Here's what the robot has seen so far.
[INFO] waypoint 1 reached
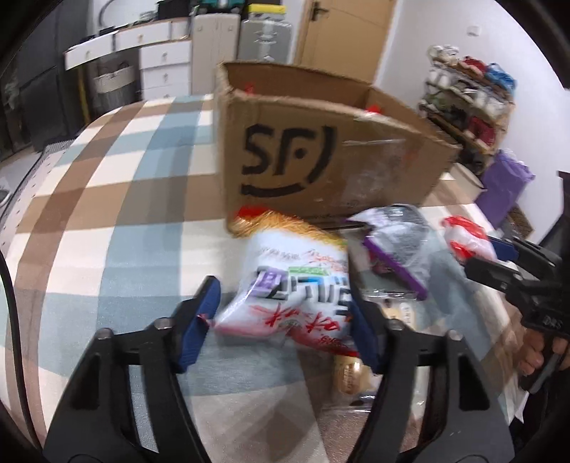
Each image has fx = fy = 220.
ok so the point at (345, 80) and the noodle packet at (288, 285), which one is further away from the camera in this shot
point at (345, 80)
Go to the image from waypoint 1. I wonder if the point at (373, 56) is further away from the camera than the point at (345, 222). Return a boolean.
True
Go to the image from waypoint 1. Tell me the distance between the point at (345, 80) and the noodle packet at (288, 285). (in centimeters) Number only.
32.5
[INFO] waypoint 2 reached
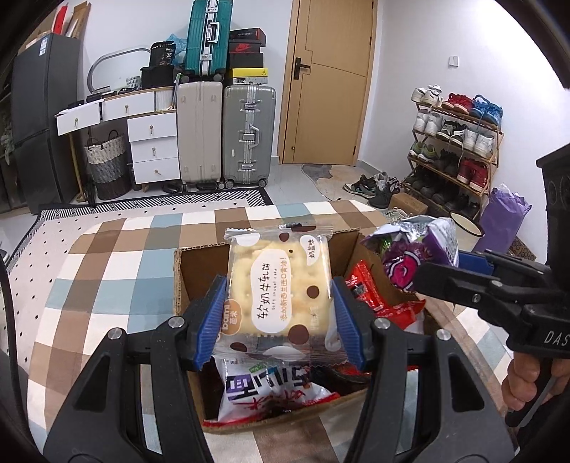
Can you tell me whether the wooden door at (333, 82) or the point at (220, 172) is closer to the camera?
point at (220, 172)
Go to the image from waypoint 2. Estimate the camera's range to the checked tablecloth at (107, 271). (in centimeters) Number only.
35.0
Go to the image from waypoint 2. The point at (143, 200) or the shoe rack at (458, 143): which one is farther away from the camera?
point at (143, 200)
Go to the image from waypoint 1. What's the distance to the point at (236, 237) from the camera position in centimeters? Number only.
20.6
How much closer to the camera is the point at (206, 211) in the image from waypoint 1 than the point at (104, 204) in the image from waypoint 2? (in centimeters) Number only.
139.8
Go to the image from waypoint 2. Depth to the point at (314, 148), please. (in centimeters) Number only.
311.3
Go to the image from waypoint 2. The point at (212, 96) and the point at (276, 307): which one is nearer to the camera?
point at (276, 307)
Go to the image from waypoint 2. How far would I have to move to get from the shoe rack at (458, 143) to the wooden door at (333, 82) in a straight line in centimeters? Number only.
205.5
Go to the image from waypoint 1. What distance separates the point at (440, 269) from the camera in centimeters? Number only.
20.2
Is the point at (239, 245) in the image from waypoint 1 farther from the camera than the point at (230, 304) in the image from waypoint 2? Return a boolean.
True
